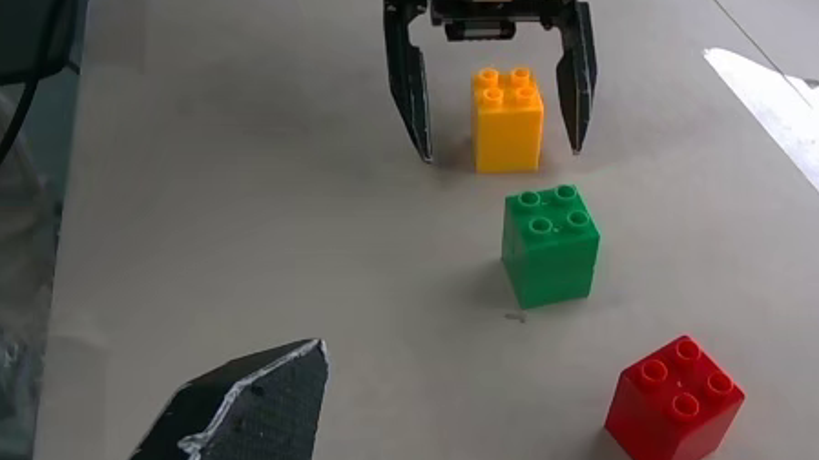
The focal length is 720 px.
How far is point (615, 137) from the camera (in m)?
0.38
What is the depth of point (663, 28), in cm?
45.6
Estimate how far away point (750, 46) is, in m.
0.45
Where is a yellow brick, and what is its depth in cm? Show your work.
Pixel: (506, 97)
Opposite edges: (507, 73), (507, 172)
Size in the image = 172 - 73 = 99 px
Physical size ≈ 4.6 cm
Distance = focal length · physical size / size in the image = 720 · 4.6 / 99 = 33.5 cm
